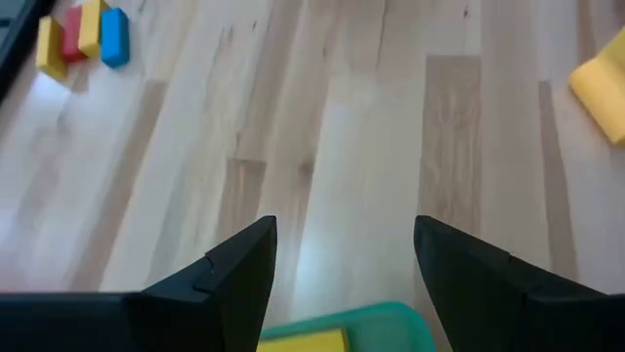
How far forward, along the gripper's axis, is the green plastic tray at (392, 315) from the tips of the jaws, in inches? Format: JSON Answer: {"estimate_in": 3.2}
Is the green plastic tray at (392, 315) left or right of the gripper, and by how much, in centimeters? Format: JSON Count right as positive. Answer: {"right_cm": 4.4}
